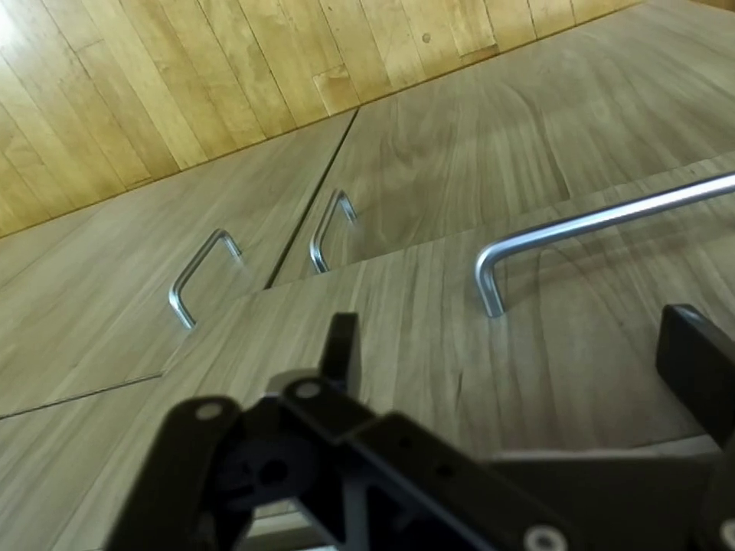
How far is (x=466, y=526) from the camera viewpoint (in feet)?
0.23

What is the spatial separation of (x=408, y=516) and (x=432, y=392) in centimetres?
11.2

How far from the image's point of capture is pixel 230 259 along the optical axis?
0.49 m

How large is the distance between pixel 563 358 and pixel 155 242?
1.800ft

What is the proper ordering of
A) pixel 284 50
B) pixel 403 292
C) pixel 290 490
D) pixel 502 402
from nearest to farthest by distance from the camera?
1. pixel 290 490
2. pixel 502 402
3. pixel 403 292
4. pixel 284 50

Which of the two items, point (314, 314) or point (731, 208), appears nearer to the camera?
point (731, 208)

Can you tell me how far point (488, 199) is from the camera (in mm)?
395

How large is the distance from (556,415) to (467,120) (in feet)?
1.54

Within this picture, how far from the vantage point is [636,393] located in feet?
0.52

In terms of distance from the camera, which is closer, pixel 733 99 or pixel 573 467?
pixel 573 467

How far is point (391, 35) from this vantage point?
2.766 feet

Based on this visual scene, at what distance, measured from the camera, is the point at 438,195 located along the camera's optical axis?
435 mm

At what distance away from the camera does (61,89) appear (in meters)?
0.97

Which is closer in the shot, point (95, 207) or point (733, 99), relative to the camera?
point (733, 99)

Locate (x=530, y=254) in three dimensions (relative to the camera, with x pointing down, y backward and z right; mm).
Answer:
(-9, -241, 72)

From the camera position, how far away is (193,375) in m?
0.28

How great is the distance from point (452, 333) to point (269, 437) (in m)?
0.12

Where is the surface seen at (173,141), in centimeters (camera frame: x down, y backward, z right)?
(-23.1, -98.4, -33.2)

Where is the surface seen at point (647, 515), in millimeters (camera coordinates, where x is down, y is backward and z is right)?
(35, -79, 41)

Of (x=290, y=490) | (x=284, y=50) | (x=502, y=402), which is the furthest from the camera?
(x=284, y=50)

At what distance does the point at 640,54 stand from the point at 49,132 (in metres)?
0.95

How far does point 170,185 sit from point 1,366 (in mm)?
453

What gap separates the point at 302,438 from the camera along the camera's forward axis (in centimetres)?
10.9
